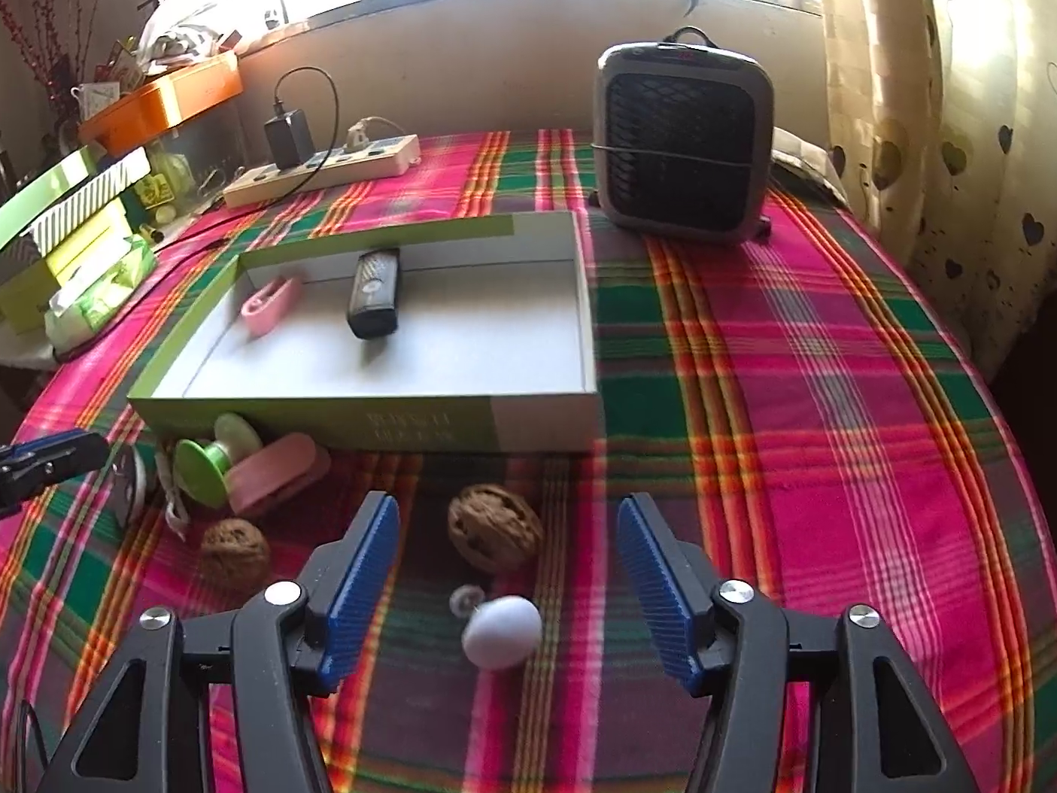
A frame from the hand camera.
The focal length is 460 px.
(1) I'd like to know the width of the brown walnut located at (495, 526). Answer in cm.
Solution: 3.3
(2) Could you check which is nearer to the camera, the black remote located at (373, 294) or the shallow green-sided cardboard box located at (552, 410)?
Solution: shallow green-sided cardboard box
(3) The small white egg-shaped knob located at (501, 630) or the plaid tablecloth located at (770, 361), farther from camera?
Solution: plaid tablecloth
